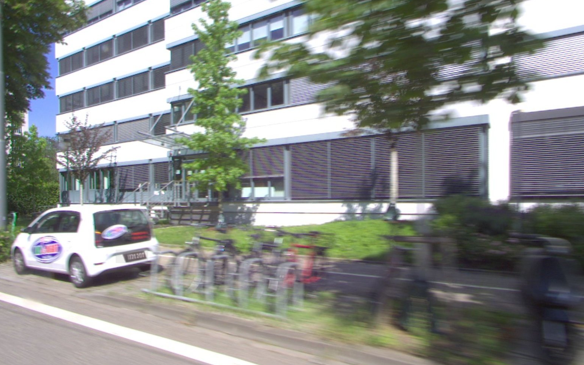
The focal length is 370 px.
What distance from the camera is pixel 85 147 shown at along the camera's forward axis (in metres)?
23.5

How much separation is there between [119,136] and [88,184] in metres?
5.48

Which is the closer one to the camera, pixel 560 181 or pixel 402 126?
pixel 402 126

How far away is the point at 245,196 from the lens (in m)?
19.0

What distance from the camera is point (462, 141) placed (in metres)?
13.8

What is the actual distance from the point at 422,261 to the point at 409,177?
35.8 ft

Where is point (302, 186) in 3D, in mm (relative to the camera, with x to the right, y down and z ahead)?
(475, 183, 17027)

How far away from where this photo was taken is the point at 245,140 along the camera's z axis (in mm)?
15453

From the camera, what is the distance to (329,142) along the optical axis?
1629 cm

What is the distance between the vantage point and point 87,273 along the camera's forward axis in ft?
21.5

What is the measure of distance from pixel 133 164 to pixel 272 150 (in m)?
13.2

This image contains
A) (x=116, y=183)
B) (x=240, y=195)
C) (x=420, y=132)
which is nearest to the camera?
(x=420, y=132)

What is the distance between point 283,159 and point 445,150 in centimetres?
724

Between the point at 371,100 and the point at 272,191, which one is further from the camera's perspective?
the point at 272,191

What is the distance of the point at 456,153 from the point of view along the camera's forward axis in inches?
544

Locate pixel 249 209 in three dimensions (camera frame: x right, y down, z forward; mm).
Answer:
(-2130, 1321, 18542)

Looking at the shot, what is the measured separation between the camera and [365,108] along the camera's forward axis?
4749mm

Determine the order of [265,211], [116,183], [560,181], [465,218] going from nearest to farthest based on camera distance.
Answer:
1. [465,218]
2. [560,181]
3. [265,211]
4. [116,183]

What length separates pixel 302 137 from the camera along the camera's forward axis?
1693 cm

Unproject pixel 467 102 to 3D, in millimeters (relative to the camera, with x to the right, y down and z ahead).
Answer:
(1952, -857, 4134)

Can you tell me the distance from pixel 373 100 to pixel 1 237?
10.6 meters

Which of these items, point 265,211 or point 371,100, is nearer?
point 371,100

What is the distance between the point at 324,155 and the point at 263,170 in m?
3.56
